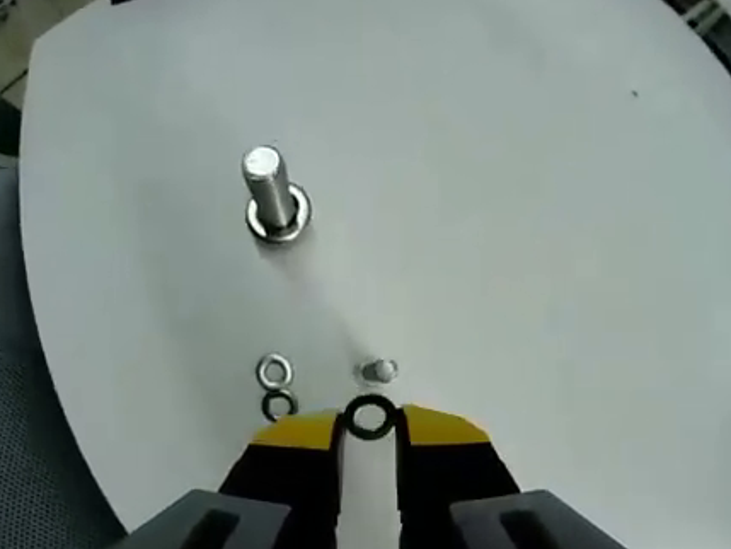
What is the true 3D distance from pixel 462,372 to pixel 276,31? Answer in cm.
Just about 30.4 centimeters.

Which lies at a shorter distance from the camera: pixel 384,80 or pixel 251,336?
The closer one is pixel 251,336.

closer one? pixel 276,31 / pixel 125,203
The closer one is pixel 125,203.

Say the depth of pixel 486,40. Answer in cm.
Pixel 486,40 sits about 27.8 centimeters away.

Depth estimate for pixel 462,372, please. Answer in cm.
Depth: 19.8 centimeters.

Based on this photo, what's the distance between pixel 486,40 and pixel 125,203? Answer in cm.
Roughly 34.0 centimeters in a straight line.

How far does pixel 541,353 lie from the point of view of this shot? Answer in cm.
Looks like 20.5 centimeters.

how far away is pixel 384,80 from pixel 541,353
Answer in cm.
The distance is about 22.4 centimeters.

